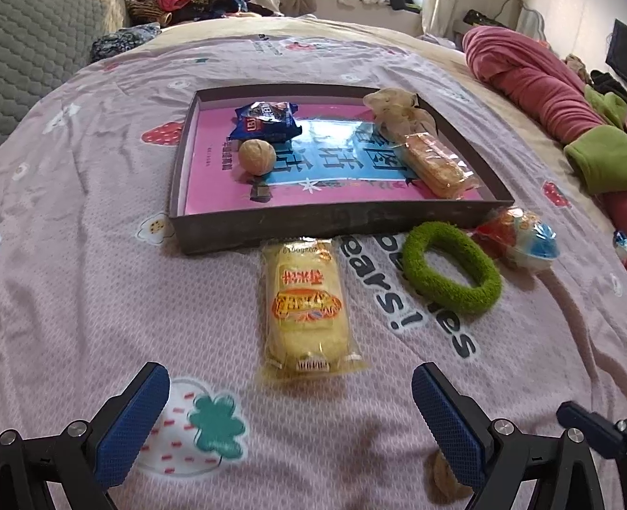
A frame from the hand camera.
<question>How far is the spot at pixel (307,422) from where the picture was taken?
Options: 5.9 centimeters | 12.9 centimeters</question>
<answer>12.9 centimeters</answer>
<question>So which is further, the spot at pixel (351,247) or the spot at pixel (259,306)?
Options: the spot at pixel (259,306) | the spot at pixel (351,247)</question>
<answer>the spot at pixel (351,247)</answer>
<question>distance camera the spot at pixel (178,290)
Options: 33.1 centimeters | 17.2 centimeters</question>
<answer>17.2 centimeters</answer>
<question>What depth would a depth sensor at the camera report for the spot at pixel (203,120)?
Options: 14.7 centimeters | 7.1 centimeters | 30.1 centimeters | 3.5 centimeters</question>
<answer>30.1 centimeters</answer>
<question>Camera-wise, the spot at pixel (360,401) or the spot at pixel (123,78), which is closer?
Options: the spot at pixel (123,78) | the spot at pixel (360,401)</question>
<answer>the spot at pixel (360,401)</answer>
